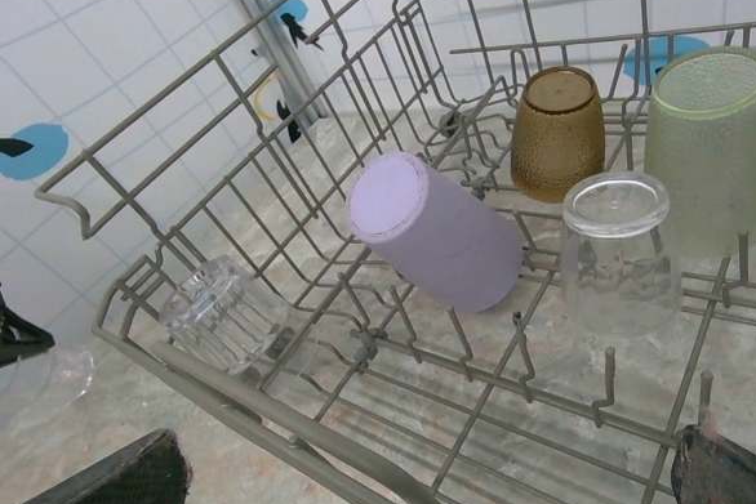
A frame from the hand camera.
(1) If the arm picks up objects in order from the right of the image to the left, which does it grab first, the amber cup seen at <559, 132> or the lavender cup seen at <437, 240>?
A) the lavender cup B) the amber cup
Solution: B
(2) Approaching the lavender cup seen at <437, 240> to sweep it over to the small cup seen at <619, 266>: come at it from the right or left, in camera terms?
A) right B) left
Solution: B
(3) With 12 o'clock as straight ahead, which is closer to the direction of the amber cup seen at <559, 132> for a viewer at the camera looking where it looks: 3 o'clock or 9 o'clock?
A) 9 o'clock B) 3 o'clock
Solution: B
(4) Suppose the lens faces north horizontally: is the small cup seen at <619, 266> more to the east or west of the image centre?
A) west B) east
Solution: B
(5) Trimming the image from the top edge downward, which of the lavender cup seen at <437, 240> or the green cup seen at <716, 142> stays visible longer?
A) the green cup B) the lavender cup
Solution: B
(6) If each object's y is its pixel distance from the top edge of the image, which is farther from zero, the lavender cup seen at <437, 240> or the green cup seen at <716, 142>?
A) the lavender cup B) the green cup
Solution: A
